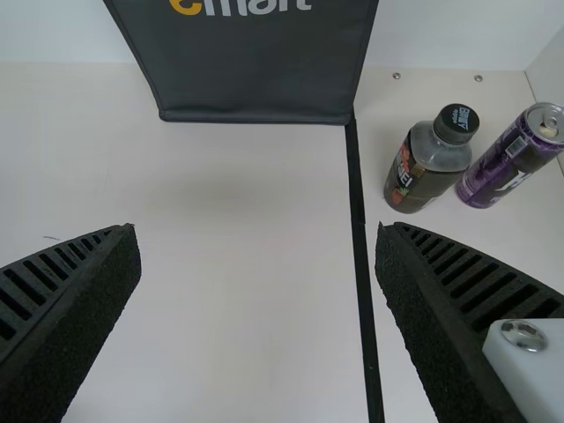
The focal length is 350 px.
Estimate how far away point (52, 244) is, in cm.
45.5
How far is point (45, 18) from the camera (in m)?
0.522
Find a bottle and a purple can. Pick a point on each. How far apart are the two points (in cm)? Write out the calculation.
Bottle: pixel (427, 159), depth ≈ 37.4 cm
Purple can: pixel (515, 158), depth ≈ 38.6 cm
Difference in the image plane ≈ 10.5 cm
Depth difference = 38.6 - 37.4 = 1.2 cm
Total distance = √(difference in the image plane² + depth difference²) = √(10.5² + 1.2²) = 10.6 cm
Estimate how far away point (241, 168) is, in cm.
50.9
